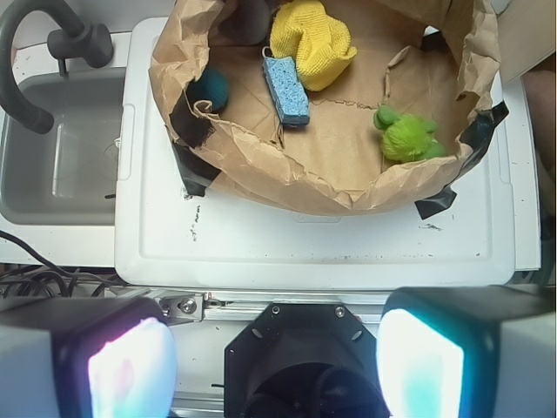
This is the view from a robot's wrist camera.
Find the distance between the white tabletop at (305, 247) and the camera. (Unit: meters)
0.287 m
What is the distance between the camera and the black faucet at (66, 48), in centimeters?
29.4 cm
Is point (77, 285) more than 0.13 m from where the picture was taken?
yes
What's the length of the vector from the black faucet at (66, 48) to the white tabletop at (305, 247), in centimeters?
33.8 cm
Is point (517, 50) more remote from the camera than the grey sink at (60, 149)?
no
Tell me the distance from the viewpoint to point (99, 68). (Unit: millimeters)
327 mm
